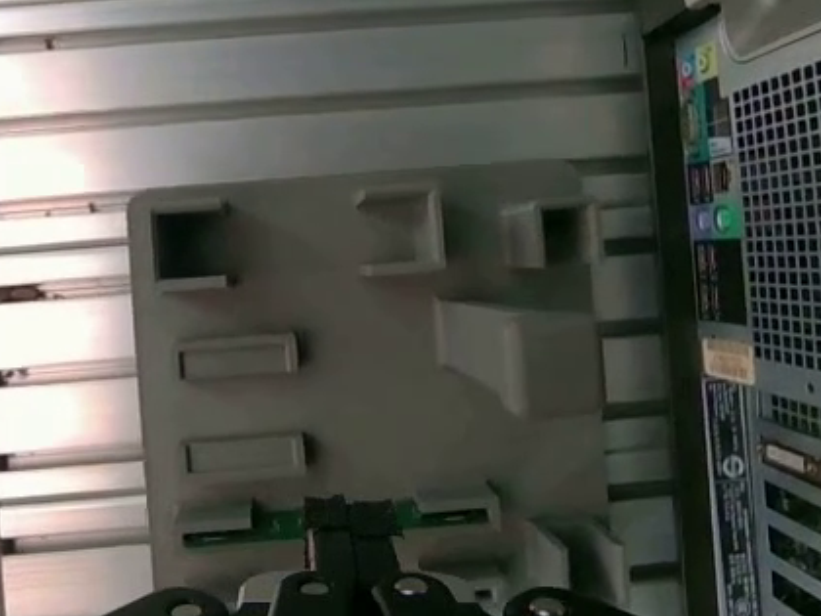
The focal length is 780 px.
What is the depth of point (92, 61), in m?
0.372
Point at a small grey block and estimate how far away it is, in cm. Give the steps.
Position in the image: (249, 456)
Edges: (184, 464), (303, 454)
Size in the image = sqrt((303 - 184)**2 + (464 - 454)**2) = 119 px
Actual size ~ 5.4 cm
Distance from the camera = focal length * actual size / size in the image = 780 * 5.4 / 119 = 35.4 cm
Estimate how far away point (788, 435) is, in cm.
31.2
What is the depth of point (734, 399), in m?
0.342
